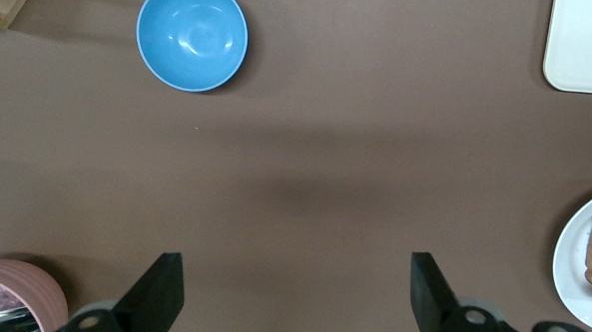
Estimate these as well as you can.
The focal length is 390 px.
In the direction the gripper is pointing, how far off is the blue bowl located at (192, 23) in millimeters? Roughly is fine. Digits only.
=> 345
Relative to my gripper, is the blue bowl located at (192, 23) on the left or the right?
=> left
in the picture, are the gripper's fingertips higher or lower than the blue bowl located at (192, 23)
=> lower
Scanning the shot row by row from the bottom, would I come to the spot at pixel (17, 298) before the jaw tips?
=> yes
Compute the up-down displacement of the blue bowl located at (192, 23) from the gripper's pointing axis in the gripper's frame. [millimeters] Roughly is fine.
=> 150 up
